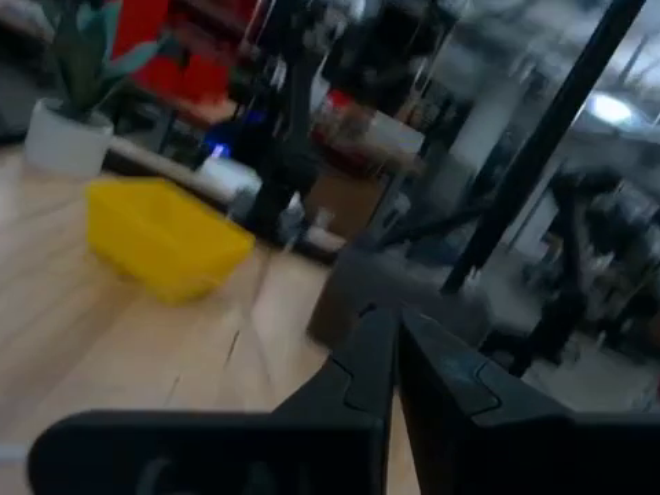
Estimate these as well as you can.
is the yellow basket near x=157, y=233 thinner than 8 cm across no
Tell me the distance from the viewpoint to the yellow basket near x=157, y=233. Measure in cm. approximately 45 cm
